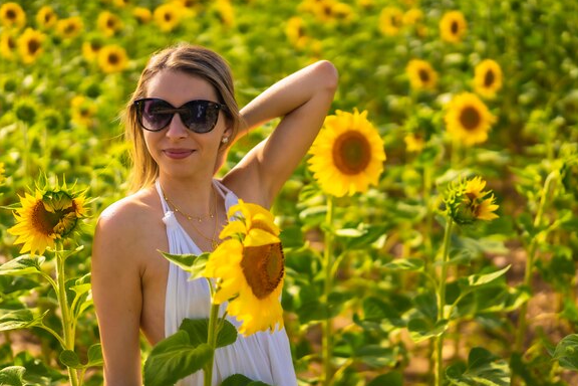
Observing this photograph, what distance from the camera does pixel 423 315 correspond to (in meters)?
2.11

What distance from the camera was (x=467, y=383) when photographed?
1945 millimetres

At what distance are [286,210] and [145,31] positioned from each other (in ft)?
7.23

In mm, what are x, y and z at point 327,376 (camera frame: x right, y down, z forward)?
(106, 501, 2364)

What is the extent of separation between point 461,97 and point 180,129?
1.90m

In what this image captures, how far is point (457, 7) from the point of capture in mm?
5538

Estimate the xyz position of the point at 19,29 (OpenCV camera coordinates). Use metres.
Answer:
(-1.32, -0.80, 4.25)

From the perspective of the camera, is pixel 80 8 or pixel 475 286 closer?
pixel 475 286

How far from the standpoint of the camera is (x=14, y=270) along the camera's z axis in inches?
60.5

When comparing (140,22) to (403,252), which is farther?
(140,22)

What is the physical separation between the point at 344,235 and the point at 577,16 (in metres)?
3.05

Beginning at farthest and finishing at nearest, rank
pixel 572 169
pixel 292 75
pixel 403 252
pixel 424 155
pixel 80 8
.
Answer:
pixel 80 8
pixel 403 252
pixel 424 155
pixel 572 169
pixel 292 75

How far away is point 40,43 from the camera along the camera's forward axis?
3.86 meters

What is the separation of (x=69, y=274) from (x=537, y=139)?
2565 mm

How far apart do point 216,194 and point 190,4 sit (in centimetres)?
357

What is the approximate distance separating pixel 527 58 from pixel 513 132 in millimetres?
397

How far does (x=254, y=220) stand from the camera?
3.93 feet

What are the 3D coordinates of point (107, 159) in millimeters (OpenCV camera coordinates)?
(-503, -93, 2406)

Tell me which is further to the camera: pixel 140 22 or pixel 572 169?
pixel 140 22

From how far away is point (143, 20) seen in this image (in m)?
4.78

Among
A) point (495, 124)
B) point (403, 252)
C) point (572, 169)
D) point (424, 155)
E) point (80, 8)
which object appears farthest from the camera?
point (80, 8)

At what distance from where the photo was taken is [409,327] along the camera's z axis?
200cm

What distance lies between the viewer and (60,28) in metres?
4.18
